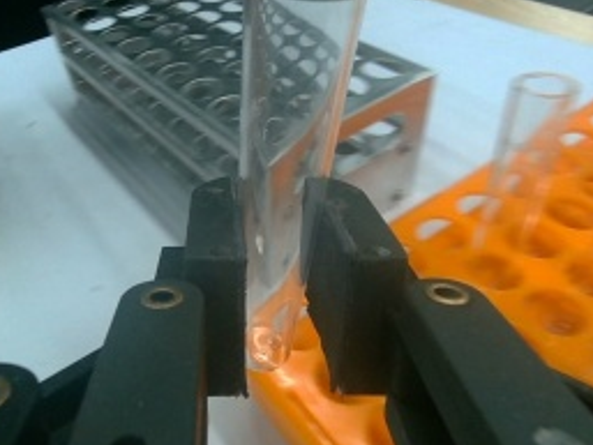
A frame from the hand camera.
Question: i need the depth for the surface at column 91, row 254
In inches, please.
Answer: Approximately 10.1 inches.

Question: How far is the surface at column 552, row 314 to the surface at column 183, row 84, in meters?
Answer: The distance is about 0.178 meters.

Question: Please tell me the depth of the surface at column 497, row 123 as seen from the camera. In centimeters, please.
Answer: Around 33.4 centimeters.

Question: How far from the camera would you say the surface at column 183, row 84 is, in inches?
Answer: Depth: 9.2 inches.

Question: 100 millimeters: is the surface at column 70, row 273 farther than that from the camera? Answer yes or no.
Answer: yes

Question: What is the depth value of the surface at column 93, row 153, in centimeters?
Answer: Maybe 32.1 centimeters.

